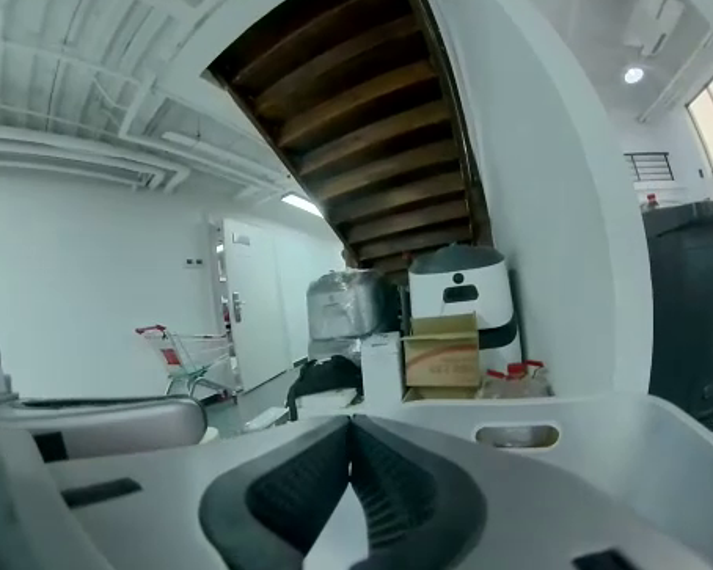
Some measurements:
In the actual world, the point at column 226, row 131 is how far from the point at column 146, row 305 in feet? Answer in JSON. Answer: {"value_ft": 5.7}
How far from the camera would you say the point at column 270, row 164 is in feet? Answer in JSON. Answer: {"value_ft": 7.6}
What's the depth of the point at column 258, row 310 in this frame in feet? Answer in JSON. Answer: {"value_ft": 9.1}
